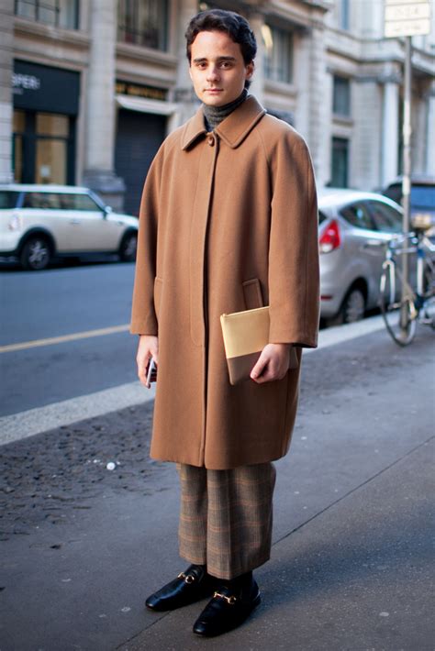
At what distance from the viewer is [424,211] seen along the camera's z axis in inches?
634

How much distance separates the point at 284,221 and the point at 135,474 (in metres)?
2.23

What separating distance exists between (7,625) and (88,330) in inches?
275

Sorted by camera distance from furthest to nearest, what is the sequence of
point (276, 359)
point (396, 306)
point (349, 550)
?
point (396, 306) → point (349, 550) → point (276, 359)

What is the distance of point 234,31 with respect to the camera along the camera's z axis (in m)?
3.01

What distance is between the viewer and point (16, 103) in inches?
939

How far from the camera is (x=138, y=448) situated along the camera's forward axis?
5328 millimetres

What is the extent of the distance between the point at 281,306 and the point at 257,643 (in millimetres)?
1064

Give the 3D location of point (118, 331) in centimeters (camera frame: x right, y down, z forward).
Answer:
(-102, 6, 1002)

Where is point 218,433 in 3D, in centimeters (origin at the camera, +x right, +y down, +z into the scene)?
(0, 34, 306)

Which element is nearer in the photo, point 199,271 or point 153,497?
point 199,271

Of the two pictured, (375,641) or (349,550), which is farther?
(349,550)

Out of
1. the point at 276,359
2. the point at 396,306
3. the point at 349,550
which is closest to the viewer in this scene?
the point at 276,359

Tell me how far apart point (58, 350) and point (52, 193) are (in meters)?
10.0

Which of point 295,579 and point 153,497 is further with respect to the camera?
point 153,497

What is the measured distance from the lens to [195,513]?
10.8 feet

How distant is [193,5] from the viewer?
29.2 meters

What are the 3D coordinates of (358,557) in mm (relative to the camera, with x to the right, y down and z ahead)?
(550, 904, 3783)

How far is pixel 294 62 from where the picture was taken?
36188mm

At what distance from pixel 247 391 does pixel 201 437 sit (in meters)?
0.21

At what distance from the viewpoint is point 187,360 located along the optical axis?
3164 millimetres

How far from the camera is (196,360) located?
10.3ft

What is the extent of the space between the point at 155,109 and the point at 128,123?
985mm
